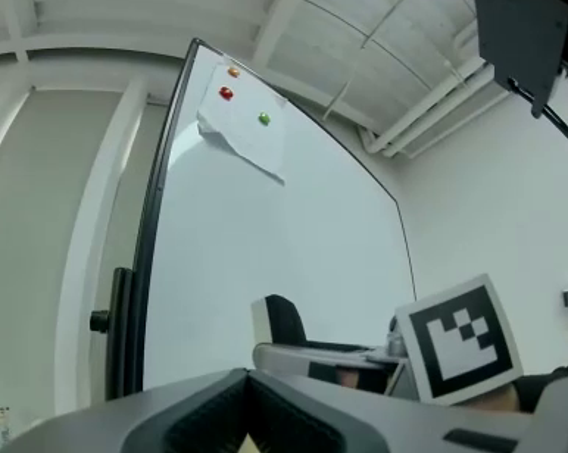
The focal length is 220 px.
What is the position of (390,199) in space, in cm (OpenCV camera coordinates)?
(56.6, -15.3, 116.4)

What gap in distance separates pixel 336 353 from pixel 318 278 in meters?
0.297

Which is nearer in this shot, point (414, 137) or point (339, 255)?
point (339, 255)

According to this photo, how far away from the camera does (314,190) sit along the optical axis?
548 mm

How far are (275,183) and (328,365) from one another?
1.177 feet

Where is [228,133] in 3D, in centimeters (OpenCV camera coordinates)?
(-9.6, -17.3, 39.2)

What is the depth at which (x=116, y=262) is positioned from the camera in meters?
0.875

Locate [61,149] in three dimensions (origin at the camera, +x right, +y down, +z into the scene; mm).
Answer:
(-1234, -509, 891)

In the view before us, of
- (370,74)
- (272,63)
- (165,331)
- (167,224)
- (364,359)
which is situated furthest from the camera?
(370,74)

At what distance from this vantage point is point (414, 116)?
5.476ft

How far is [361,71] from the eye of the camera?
1701 millimetres

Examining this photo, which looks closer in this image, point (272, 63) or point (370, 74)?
point (272, 63)

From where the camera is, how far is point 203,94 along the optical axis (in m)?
0.388

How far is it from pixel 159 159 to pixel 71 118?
4.802 feet

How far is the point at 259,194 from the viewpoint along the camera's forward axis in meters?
0.399

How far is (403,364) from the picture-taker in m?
0.116

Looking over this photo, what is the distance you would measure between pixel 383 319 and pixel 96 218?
1.183m

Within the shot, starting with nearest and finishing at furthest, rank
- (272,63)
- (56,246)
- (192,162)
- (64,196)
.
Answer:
(192,162) < (56,246) < (64,196) < (272,63)

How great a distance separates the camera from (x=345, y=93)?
5.593ft

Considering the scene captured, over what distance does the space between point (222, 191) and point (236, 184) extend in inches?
1.36

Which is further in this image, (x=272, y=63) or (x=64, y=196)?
(x=272, y=63)

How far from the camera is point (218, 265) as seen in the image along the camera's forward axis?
0.289m

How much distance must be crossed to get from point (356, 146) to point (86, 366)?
95.87 inches
